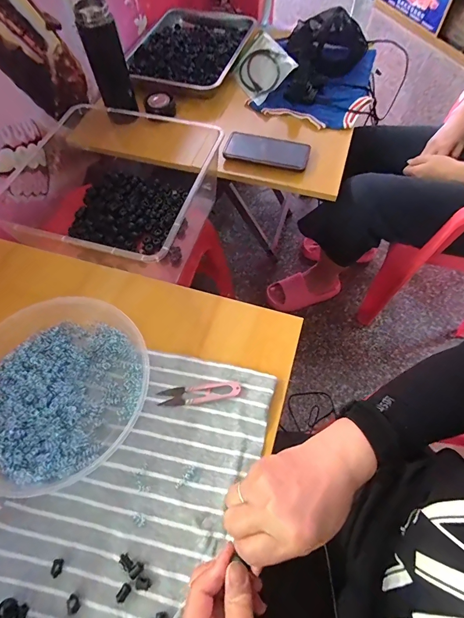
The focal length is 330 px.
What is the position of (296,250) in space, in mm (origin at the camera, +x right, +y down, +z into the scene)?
(235, -216, 1201)

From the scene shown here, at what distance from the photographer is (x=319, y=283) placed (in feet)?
3.358

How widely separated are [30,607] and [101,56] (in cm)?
85.0

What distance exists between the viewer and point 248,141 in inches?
27.21

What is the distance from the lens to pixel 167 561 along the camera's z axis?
0.332m

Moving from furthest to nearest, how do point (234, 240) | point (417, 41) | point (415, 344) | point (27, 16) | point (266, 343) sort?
point (417, 41) → point (234, 240) → point (415, 344) → point (27, 16) → point (266, 343)

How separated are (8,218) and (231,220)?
0.749 metres

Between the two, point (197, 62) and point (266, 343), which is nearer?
point (266, 343)

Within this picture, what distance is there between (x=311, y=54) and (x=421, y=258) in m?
0.519

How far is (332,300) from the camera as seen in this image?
3.611 feet

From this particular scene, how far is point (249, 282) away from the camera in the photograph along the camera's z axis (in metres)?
1.132

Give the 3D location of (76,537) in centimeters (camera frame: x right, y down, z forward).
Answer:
(-16.2, 23.9, 34.3)

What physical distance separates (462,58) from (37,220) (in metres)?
2.285

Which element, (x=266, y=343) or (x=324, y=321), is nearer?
(x=266, y=343)

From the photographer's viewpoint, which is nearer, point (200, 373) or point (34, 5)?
point (200, 373)

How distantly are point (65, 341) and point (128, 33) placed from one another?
2.853 feet

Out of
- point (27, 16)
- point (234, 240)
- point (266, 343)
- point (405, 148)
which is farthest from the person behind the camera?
point (234, 240)

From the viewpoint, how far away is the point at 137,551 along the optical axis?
0.335 m

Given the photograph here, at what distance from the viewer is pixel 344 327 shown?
1050mm

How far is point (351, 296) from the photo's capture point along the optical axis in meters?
1.107

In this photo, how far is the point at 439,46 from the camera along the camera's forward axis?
1.801 metres

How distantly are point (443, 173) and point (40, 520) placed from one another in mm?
917

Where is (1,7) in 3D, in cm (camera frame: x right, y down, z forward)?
(-37.8, -49.4, 53.7)
